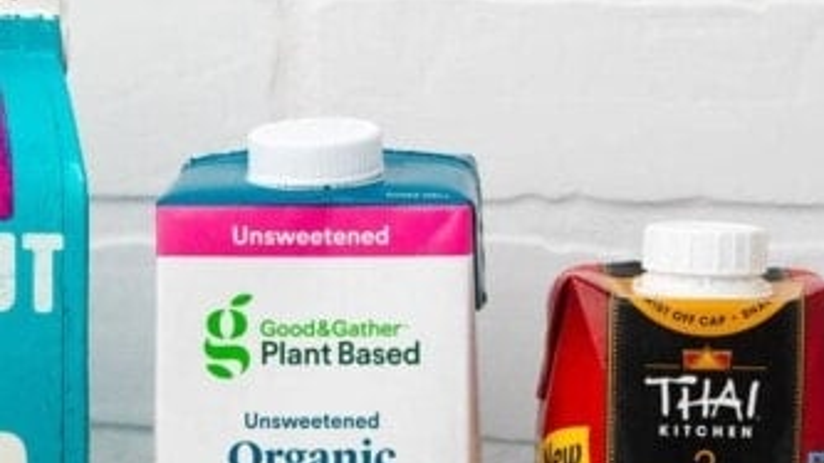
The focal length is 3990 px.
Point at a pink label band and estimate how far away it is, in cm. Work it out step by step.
Location: (315, 231)
Endpoints: (159, 231), (473, 231)
Size in the image = 473 - 159 = 314 px
Real size ≈ 7.2 cm
Distance = focal length * real size / size in the image = 3990 * 7.2 / 314 = 91.5 cm
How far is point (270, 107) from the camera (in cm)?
107.3
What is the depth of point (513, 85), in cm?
107.5
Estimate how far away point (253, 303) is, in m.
0.914
